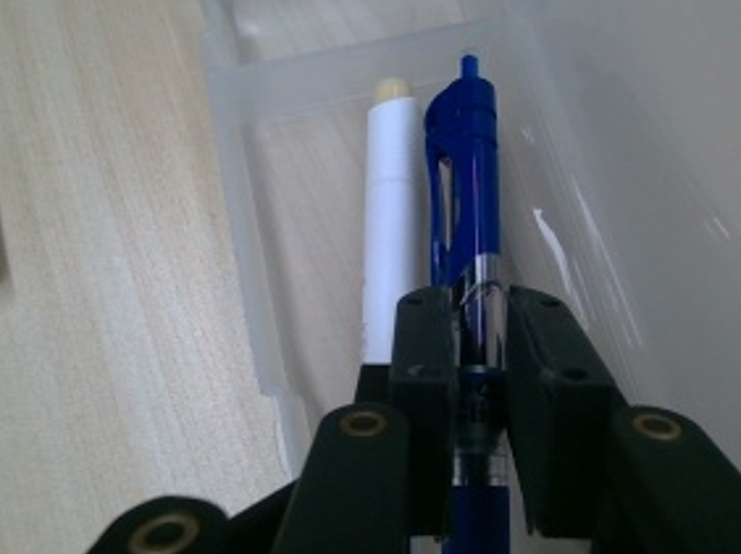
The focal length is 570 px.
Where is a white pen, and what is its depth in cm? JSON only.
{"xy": [395, 274], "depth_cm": 10.7}
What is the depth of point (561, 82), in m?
0.154
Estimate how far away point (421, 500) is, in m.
0.073
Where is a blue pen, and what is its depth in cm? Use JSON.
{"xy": [461, 116], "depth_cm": 10.3}
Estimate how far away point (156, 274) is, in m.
0.137
